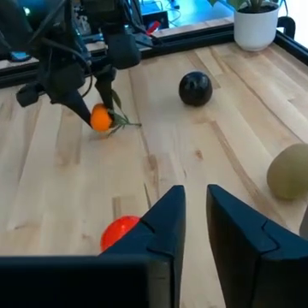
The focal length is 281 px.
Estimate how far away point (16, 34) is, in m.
0.29
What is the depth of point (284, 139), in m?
0.40
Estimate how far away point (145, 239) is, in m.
0.07
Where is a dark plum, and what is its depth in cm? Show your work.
Position in the image: (194, 88)
Edges: (196, 71), (196, 106)
Size in the image = 106 - 71 = 35 px
Physical size ≈ 5.8 cm
Distance = focal length × physical size / size in the image = 281 × 5.8 / 35 = 46.6 cm
